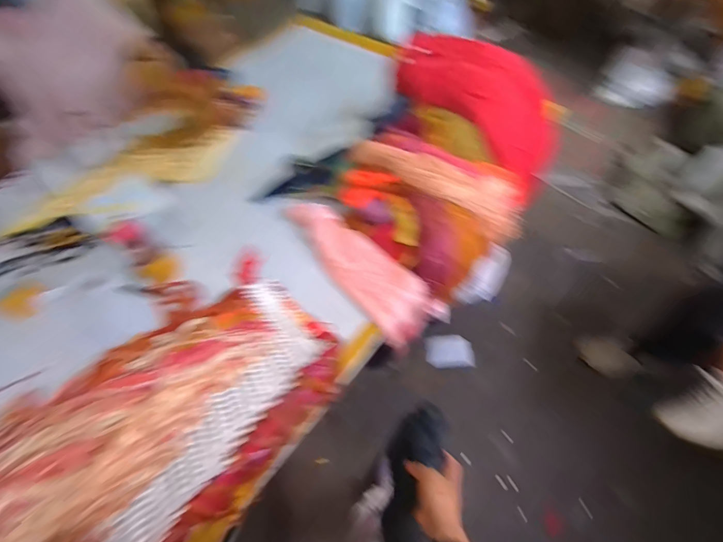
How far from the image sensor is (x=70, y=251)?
35.34 inches

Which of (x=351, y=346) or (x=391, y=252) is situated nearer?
(x=351, y=346)

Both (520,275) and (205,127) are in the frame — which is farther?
(520,275)

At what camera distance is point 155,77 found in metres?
0.994

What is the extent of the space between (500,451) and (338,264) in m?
0.929

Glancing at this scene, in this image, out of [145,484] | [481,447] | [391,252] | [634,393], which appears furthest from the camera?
[481,447]

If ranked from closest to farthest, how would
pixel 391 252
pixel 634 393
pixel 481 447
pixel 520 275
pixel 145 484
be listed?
1. pixel 145 484
2. pixel 391 252
3. pixel 634 393
4. pixel 481 447
5. pixel 520 275

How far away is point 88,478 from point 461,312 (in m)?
1.200

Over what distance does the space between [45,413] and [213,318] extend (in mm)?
352

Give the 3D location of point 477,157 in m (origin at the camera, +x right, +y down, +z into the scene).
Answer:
(0.298, -0.290, 0.867)

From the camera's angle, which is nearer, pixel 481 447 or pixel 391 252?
pixel 391 252

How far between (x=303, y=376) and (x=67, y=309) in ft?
2.065

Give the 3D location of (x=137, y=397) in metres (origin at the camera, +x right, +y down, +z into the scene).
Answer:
(-0.421, 0.238, 0.643)

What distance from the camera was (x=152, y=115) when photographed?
1.116 meters

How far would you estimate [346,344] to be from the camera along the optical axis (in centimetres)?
72.7

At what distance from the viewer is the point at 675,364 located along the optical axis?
102.9cm

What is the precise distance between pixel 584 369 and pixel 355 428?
34.46 inches

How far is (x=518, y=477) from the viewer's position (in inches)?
45.24

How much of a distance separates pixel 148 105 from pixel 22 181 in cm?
42.2

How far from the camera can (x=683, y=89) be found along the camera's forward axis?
2015 millimetres

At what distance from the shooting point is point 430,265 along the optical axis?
0.790m

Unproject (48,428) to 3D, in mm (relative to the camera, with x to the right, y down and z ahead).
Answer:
(-574, 290, 629)

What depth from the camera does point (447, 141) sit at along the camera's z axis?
0.850 metres
